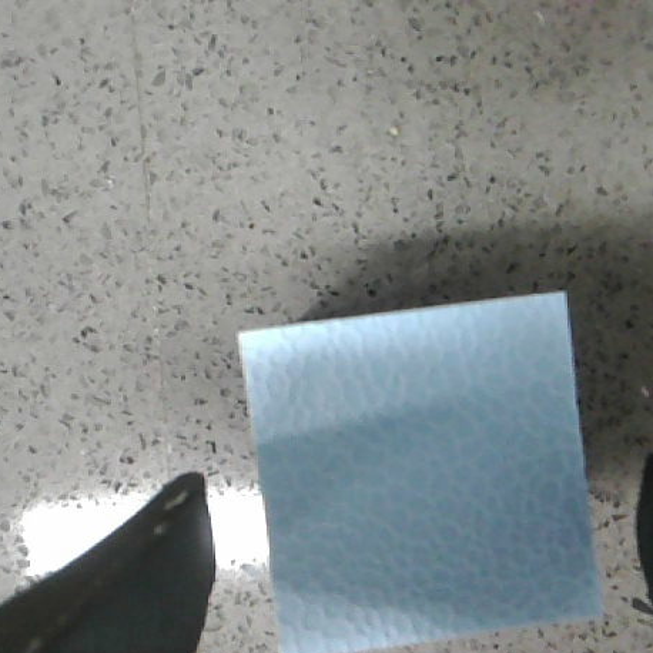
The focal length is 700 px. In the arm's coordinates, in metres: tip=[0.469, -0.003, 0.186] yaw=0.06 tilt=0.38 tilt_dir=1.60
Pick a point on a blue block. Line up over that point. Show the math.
Blue block: at (417, 434)
Spot straight below the gripper: (437, 502)
Gap right in the image ≈ -0.003 m
Gap up in the image ≈ 0.012 m
Image right, in the arm's axes = (cos(yaw), sin(yaw)) = (cos(0.06), sin(0.06)) = (0.998, 0.060)
Image up, in the arm's axes = (-sin(yaw), cos(yaw)) = (-0.060, 0.998)
Move = gap right × image right + gap up × image up = -0.003 × (0.998, 0.060) + 0.012 × (-0.060, 0.998) = (-0.004, 0.012) m
Target = tip + move = (0.469, -0.003) + (-0.004, 0.012) = (0.465, 0.009) m
Length of the move = √((-0.004)² + 0.012²) = 0.013 m
Already lined up (within 0.02 m)? 0.013 < 0.02, so yes
